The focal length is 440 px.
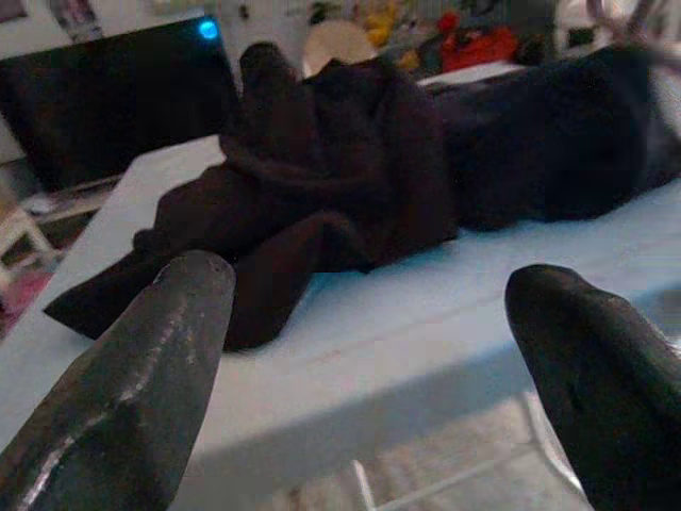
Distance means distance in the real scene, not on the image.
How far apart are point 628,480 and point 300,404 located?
0.139 m

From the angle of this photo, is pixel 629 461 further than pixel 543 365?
No

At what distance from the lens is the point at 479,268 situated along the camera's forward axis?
9.10 inches

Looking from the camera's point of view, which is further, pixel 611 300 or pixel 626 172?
pixel 626 172

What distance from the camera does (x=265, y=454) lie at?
0.181 metres

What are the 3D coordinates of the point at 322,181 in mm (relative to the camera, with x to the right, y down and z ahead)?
(-14, -43, 262)

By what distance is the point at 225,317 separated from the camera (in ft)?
0.298

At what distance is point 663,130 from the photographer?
24.5 cm

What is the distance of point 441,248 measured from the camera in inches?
9.98

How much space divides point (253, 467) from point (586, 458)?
146mm

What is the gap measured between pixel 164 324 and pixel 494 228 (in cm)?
22.4

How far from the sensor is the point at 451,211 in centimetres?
25.5

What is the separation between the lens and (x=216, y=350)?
85 millimetres

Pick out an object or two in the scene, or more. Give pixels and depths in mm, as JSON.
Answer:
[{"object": "garment", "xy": [350, 180], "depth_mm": 261}]

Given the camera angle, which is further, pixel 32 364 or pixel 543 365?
pixel 32 364

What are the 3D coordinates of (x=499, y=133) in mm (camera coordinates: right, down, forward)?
(91, -71, 259)

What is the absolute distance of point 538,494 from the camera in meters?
0.774

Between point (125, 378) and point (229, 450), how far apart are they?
136 millimetres
